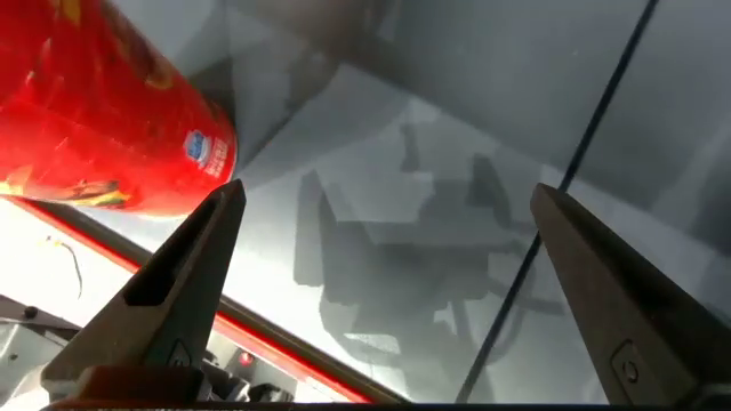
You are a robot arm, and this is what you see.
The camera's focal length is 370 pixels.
Which has more distance from the camera: point (88, 71) or point (465, 272)? Answer: Point (465, 272)
please estimate depth for point (600, 49)
I need it in centimeters. A rough figure will do. Answer: 22 centimeters
Distance from camera to point (122, 362): does it exceed 4 centimeters? Answer: Yes
Depth check: which is nearer the camera, point (452, 145) or point (589, 243)? Answer: Point (589, 243)
Checking: how far is point (88, 71) from point (452, 145)? I need it in centimeters. A rough figure will do. Answer: 17 centimeters
Compute the norm of the vector from point (589, 243) to point (560, 42). I need it in centimeters. A rough figure will do. Answer: 18 centimeters
Distance of point (560, 42) from the lens? I need it in centimeters. A rough figure will do. Answer: 23 centimeters
